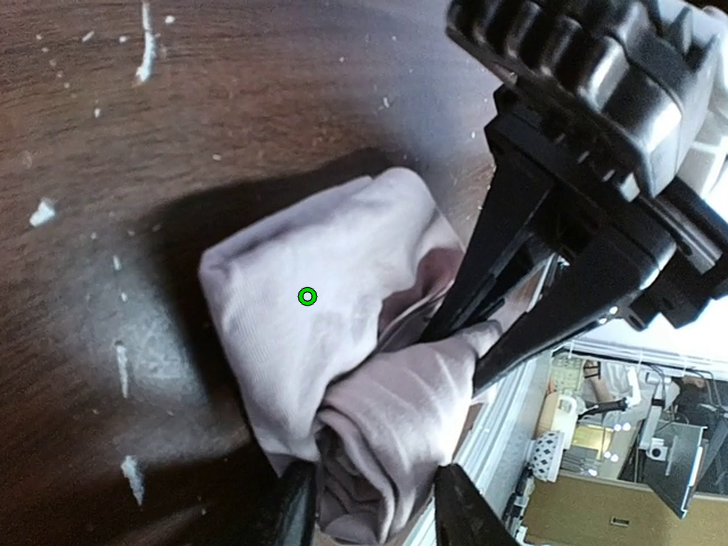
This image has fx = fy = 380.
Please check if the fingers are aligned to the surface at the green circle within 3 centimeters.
no
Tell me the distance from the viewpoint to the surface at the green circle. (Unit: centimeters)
approx. 8.3 centimeters
